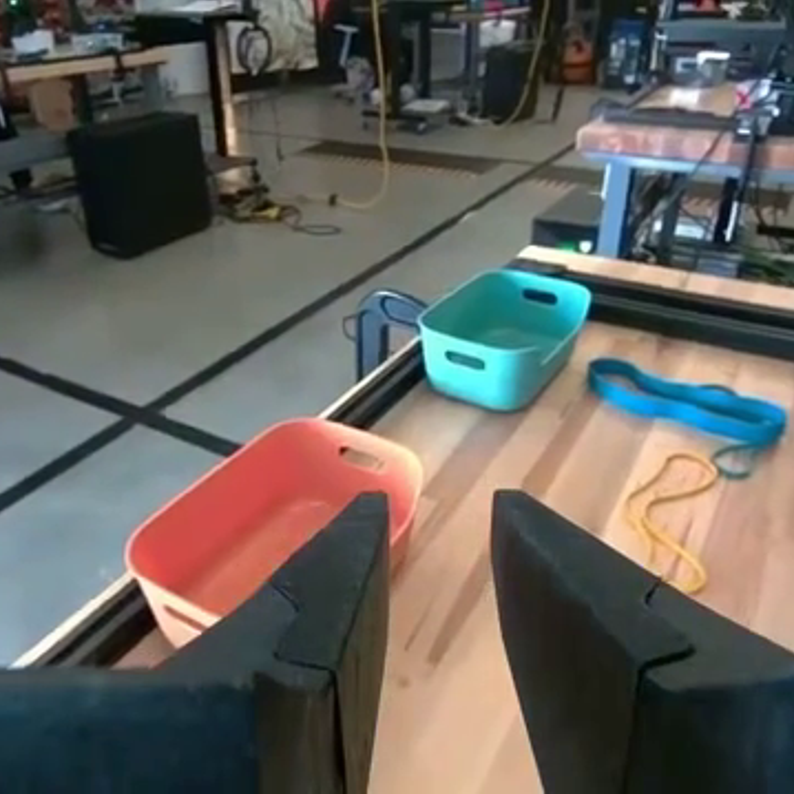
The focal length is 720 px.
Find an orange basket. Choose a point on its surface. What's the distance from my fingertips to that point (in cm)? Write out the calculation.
Where the fingertips would meet: at (449, 527), depth ≈ 11.0 cm
Orange basket: at (224, 536), depth ≈ 41.0 cm
Ahead = object depth - fingertip depth = 41.0 - 11.0 = 30.0 cm
Right of the fingertips ≈ -10.1 cm
Down from the fingertips ≈ 5.8 cm
Straight-line distance = √(ahead² + right² + down²) = √(30.0² + (-10.1)² + 5.8²) = 32.2 cm
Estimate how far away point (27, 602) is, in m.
1.532
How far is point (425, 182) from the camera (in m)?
4.433
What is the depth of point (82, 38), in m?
3.443
